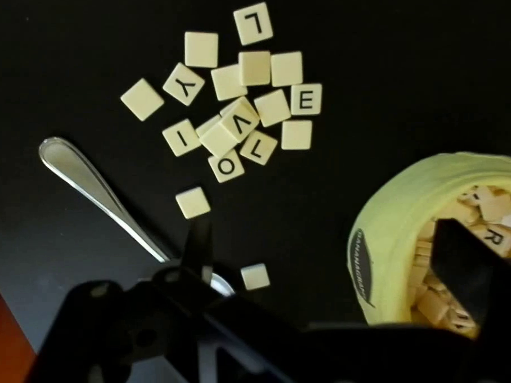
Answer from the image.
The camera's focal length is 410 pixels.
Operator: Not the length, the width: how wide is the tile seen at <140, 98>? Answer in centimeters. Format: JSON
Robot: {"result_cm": 1.9}
